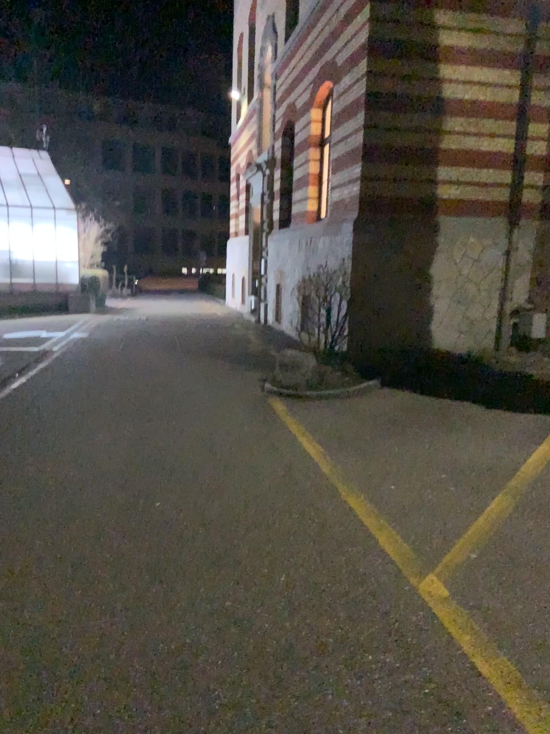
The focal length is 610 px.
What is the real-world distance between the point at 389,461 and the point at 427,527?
1205 mm

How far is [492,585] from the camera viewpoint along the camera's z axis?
3029 millimetres

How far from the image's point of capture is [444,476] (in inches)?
178

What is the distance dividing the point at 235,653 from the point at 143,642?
0.40 metres

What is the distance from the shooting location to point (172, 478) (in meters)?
4.55

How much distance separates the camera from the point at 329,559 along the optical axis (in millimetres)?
3285

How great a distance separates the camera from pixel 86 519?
3.84 metres

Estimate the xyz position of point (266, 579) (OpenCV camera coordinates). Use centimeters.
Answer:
(-4, 111, 308)

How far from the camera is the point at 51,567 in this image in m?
3.22

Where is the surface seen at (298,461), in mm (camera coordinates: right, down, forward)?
(196, 837, 4965)

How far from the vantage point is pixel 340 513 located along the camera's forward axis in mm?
3885

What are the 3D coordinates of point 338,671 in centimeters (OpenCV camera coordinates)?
(25, 121, 237)

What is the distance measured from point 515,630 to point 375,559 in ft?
2.71

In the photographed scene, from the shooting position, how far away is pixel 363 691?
226cm

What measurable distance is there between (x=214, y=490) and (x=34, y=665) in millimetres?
2001

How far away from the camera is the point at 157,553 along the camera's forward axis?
11.0 ft
